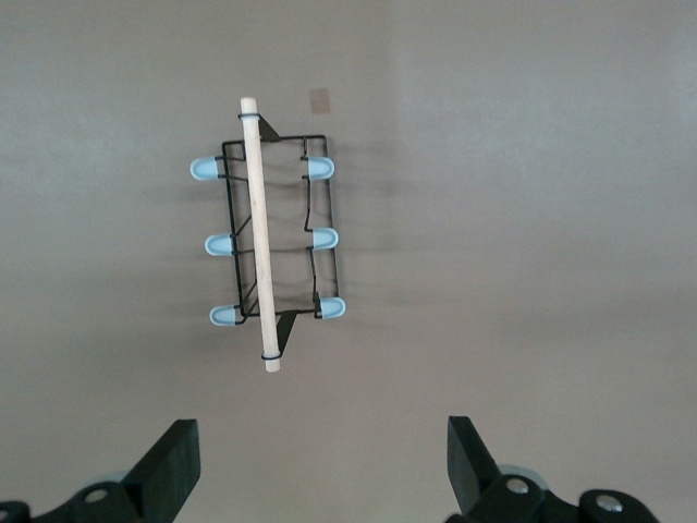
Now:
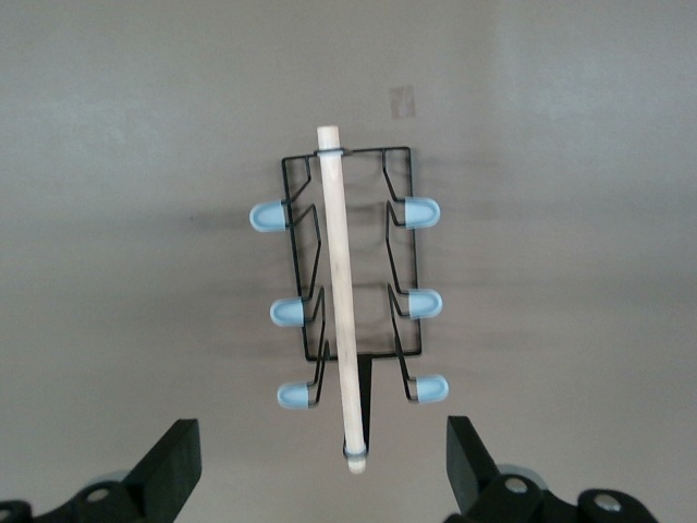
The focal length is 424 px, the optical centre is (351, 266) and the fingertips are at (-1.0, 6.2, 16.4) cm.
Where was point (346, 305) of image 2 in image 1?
[261, 232]
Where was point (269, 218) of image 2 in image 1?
[205, 170]
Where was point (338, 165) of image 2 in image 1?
[255, 126]
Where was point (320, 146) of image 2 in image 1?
[242, 112]
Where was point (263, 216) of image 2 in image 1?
[200, 168]
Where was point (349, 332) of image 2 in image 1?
[263, 253]
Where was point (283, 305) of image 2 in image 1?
[216, 239]
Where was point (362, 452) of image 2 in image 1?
[276, 356]
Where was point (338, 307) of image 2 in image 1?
[255, 234]
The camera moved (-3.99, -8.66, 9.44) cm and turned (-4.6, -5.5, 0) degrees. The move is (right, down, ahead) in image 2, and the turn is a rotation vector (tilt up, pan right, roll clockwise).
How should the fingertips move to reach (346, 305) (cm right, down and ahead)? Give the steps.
Match in image 1: (261, 232)
Lens distortion: small
With the camera's turn undone = (261, 232) rotated by (4.6, 5.5, 0) degrees = (302, 198)
Disparity in y = 198 - 305 = -107 px
Pixels from centre = 198 - 266 = -68 px
Depth = (focal length * move down - pixels from centre * move ahead) / disparity = (424 * (-8.66) - (-68) * 9.44) / (-107) = (-3671.84 - (-641.92)) / (-107) = -3029.92 / (-107) = 28.3 cm
Right of the camera = (x - centre x) * depth / focal length = (346 - 351) * 28.3 / 424 = -0.3 cm
Down from the camera = (y - centre y) * depth / focal length = (305 - 266) * 28.3 / 424 = 2.6 cm
From the fingertips = (right, down, depth) - fingertips = (-0.3, 2.6, 28.3) - (-1.0, 6.2, 16.4) = (0.7, -3.6, 11.9) cm
Between the fingers? no
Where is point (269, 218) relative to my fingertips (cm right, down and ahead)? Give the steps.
Match in image 1: (205, 170)
Lens distortion: small
With the camera's turn undone = (205, 170) rotated by (4.6, 5.5, 0) degrees = (247, 137)
Disparity in y = 137 - 218 = -81 px
Pixels from centre = 137 - 266 = -129 px
Depth = (focal length * move down - pixels from centre * move ahead) / disparity = (424 * (-8.66) - (-129) * 9.44) / (-81) = (-3671.84 - (-1217.76)) / (-81) = -2454.08 / (-81) = 30.3 cm
Right of the camera = (x - centre x) * depth / focal length = (269 - 351) * 30.3 / 424 = -5.9 cm
Down from the camera = (y - centre y) * depth / focal length = (218 - 266) * 30.3 / 424 = -3.4 cm
From the fingertips = (right, down, depth) - fingertips = (-5.9, -3.4, 30.3) - (-1.0, 6.2, 16.4) = (-4.9, -9.6, 13.9) cm
Between the fingers? no
